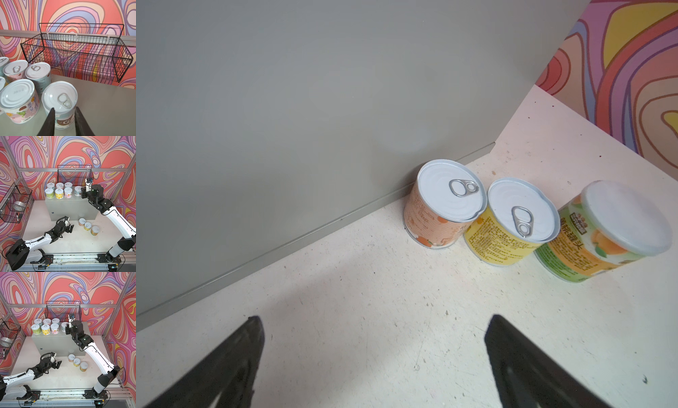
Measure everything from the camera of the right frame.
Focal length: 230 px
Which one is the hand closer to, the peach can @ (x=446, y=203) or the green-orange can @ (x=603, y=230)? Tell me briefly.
That would be the peach can.
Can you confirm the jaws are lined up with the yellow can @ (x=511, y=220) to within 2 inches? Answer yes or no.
no
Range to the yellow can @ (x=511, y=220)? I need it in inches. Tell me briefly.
I'd say 9.0 inches.
